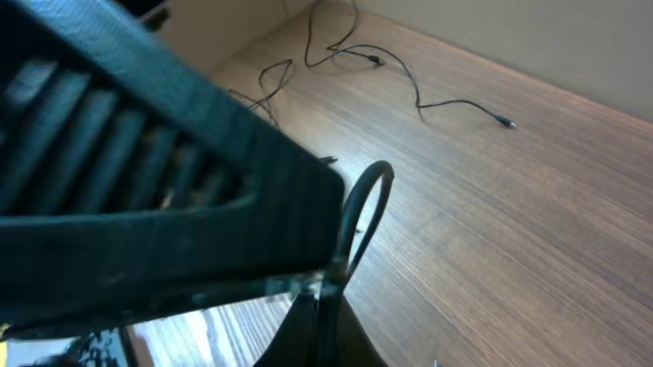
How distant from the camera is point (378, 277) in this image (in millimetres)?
429

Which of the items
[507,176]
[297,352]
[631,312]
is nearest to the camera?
[297,352]

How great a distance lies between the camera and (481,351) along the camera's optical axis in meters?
0.356

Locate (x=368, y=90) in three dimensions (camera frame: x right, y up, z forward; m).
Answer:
(0.086, 0.174, 0.622)

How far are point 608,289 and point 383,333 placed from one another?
24.9cm

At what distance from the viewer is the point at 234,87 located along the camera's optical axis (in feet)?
2.446

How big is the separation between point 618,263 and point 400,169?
27.8 cm

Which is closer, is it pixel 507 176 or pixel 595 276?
pixel 595 276

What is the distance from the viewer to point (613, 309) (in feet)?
1.129

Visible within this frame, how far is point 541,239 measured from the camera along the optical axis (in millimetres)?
400

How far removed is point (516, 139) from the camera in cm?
48.2

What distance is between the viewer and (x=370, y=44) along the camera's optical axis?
694 mm

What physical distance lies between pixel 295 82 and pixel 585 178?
52.3 cm

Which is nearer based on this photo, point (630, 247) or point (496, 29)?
point (630, 247)

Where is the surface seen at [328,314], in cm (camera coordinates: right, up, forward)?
(0.1, -3.0, 7.5)

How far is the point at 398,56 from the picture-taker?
65.1 centimetres

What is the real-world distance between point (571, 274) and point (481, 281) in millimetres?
97

